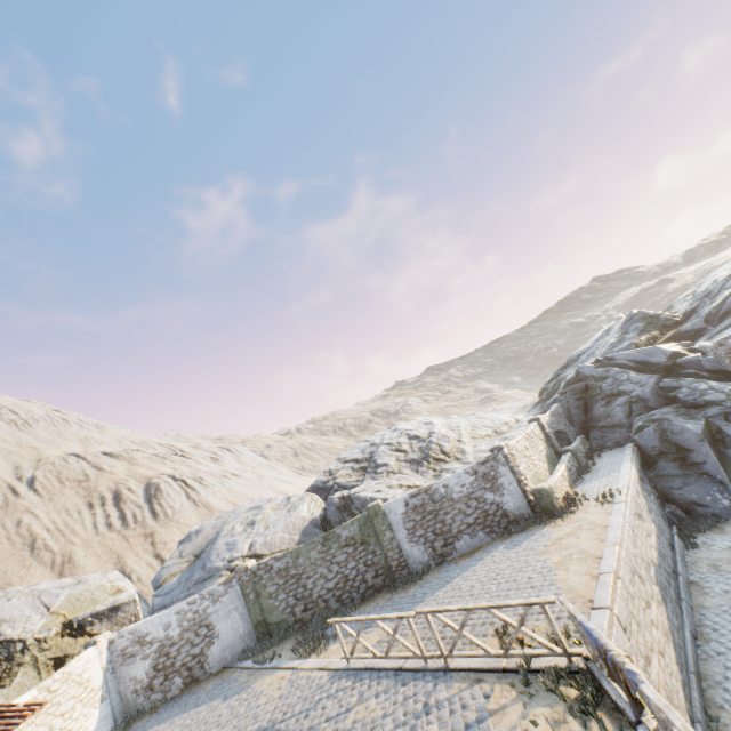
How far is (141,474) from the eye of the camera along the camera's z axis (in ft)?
155

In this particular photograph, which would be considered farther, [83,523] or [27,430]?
[27,430]

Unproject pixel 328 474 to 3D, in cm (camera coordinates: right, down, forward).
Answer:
(-262, 768, 2575)

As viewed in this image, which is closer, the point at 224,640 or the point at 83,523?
the point at 224,640

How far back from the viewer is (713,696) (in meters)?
8.61

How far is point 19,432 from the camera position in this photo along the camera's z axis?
188ft

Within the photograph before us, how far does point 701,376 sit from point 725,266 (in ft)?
54.5

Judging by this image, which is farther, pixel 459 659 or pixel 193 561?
pixel 193 561

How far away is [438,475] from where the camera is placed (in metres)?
21.0

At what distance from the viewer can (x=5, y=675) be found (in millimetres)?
13742

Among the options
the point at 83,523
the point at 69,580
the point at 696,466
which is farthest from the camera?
the point at 83,523

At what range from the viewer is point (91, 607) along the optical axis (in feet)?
58.1

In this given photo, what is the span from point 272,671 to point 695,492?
726 inches

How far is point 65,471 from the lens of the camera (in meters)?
46.7

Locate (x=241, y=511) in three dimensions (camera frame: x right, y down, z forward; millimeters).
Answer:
(-7931, 9320, 23391)

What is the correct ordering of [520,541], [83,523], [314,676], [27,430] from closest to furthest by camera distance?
[314,676] → [520,541] → [83,523] → [27,430]

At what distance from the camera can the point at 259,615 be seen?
15.3m

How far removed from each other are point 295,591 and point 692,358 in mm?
22190

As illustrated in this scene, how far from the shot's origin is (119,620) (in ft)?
52.5

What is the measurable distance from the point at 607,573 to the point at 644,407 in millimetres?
13186

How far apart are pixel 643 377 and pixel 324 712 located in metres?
20.5

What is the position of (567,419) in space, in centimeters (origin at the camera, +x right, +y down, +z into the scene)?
(1349, 363, 2445)

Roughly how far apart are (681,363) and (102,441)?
255 ft
